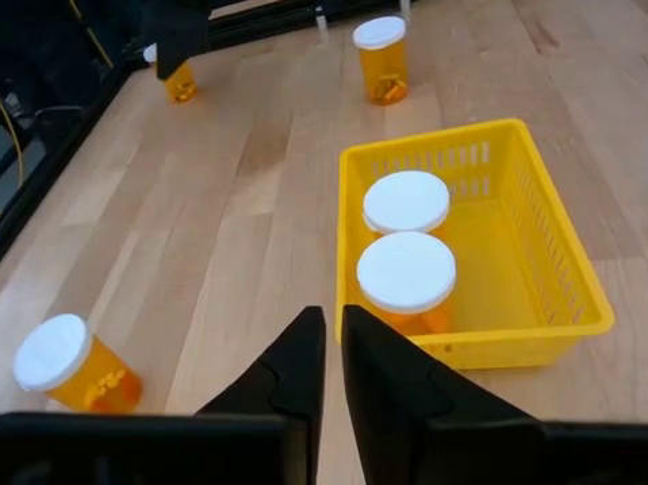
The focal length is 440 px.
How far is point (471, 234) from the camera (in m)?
0.286
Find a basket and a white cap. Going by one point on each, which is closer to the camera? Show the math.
Basket: pixel (530, 304), depth ~ 24.3 cm
White cap: pixel (406, 265), depth ~ 20.5 cm
Comparison: 20.5 < 24.3
Closer to the camera: white cap
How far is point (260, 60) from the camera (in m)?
0.554
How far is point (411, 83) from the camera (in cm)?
42.5
